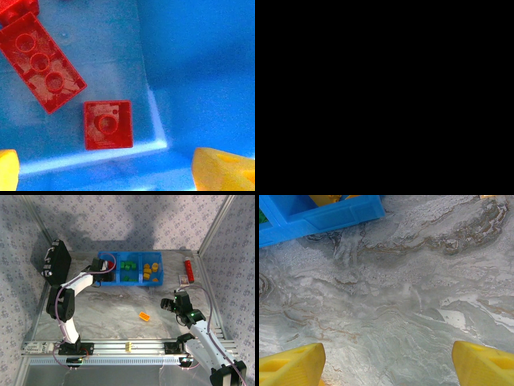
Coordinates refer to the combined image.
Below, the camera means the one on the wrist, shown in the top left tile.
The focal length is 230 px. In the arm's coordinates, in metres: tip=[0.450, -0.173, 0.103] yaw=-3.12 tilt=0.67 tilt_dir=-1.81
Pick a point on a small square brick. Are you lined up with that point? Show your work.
Small square brick: at (107, 124)
Where the gripper would land if it went straight down: (85, 146)
Offset right in the picture ≈ 0.014 m
Offset up in the picture ≈ 0.015 m
Picture right, in the arm's axes = (cos(yaw), sin(yaw)) = (cos(-3.12), sin(-3.12)) = (-1.000, -0.022)
Picture up, in the arm's axes = (-sin(yaw), cos(yaw)) = (0.022, -1.000)
Move = offset right · picture right + offset up · picture up = 0.014 · (-1.000, -0.022) + 0.015 · (0.022, -1.000) = (-0.014, -0.015) m
New position = tip + move = (0.450, -0.173) + (-0.014, -0.015) = (0.436, -0.188) m
Length of the move = √((-0.014)² + (-0.015)²) = 0.021 m
Lined up (within 0.02 m)? 0.021 ≥ 0.02, so no
